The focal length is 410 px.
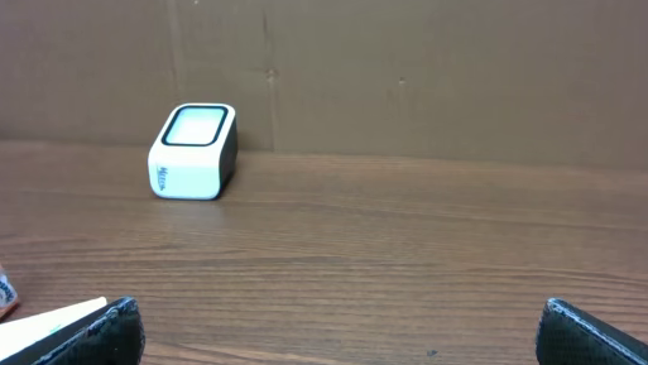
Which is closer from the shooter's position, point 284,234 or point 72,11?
point 284,234

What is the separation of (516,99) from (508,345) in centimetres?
38.0

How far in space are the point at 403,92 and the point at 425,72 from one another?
0.135ft

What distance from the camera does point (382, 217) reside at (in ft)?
1.566

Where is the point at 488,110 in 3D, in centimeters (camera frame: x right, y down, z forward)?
(23.8, -10.5, 58.3)

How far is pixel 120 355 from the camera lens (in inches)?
3.49

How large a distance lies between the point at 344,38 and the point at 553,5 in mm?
277

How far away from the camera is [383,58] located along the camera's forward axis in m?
0.575

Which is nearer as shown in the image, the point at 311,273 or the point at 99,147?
the point at 311,273

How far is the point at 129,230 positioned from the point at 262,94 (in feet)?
0.908

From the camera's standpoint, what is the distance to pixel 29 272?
15.76 inches

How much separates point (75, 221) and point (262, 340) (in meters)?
0.297

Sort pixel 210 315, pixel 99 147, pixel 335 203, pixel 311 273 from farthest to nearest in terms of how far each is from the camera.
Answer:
pixel 99 147, pixel 335 203, pixel 311 273, pixel 210 315

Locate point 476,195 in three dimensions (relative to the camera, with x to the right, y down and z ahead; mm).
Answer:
(196, 16, 520)

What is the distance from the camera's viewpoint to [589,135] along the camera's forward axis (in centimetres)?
57.8

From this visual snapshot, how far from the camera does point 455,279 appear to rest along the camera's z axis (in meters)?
0.378

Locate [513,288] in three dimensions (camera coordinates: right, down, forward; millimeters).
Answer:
(171, 96, 366)

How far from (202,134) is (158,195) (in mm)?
96

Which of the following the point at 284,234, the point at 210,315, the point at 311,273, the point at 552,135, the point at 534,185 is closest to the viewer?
the point at 210,315

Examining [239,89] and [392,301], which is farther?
[239,89]

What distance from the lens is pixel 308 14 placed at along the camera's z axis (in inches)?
22.21

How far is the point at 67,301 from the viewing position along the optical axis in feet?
1.194

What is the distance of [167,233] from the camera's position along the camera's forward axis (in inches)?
17.94
